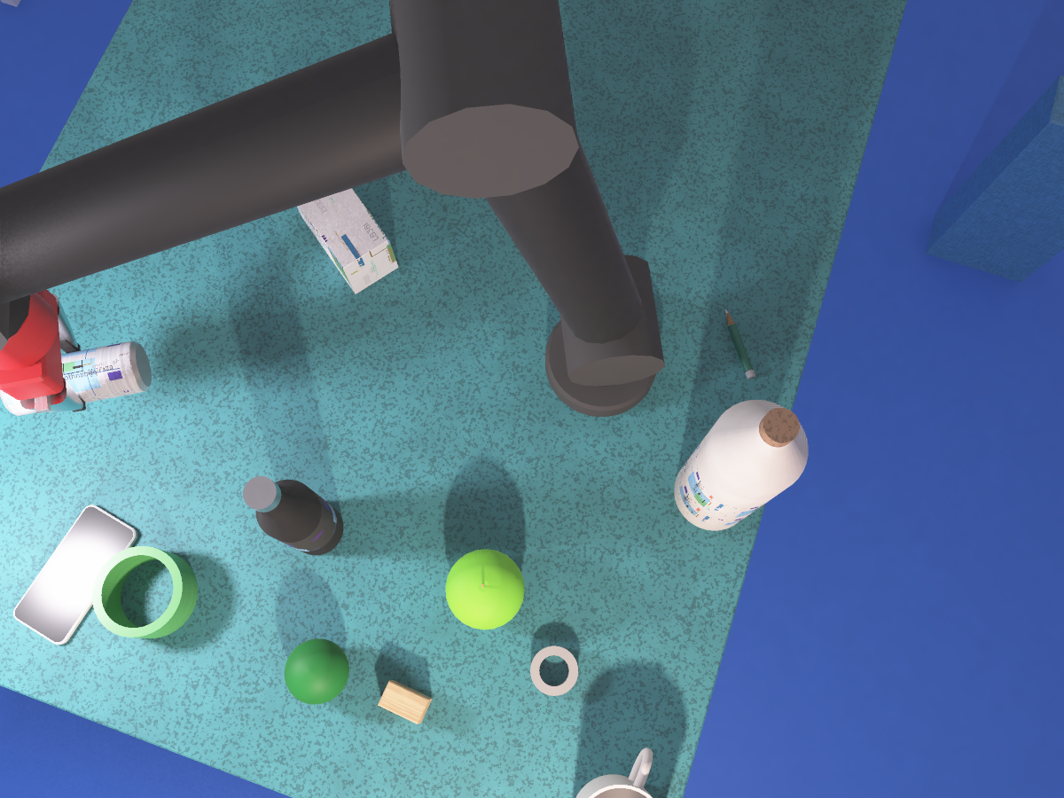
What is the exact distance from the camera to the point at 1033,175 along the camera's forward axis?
1.753m

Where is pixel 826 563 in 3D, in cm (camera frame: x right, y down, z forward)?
(60.8, 33.9, 194.1)

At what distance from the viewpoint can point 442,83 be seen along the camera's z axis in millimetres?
495

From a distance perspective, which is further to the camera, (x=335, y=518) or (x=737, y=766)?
(x=737, y=766)

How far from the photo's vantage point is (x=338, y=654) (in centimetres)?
97.9

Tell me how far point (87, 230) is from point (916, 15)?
7.354 ft

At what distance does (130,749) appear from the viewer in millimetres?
1846

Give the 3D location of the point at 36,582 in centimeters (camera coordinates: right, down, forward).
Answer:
(-54.7, 20.3, 104.0)

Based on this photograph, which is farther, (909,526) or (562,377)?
(909,526)

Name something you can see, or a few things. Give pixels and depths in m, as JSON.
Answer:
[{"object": "ball", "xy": [316, 671], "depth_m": 0.958}]

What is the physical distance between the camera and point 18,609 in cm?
103.2

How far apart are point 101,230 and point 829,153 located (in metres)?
0.895

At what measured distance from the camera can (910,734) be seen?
185.0 centimetres

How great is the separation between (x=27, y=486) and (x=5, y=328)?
0.427m

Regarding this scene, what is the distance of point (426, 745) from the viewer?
1000mm

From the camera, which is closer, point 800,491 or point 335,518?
point 335,518

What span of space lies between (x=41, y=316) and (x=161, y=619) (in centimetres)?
35.5

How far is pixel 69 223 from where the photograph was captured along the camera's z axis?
0.620 metres
